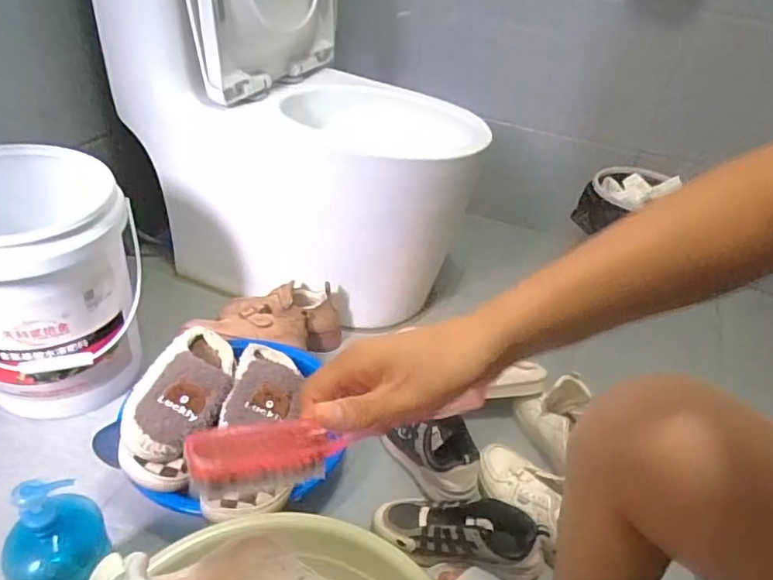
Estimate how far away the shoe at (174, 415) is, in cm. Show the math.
Edges: (210, 329), (138, 486)
Real span across the line of sight ~ 24.7 cm
Span in pixels = sqrt((210 - 138)**2 + (486 - 329)**2) = 173 px
Focal length ~ 570 px
Distance from the camera = focal length * real span / span in pixels = 570 * 24.7 / 173 = 81.4 cm
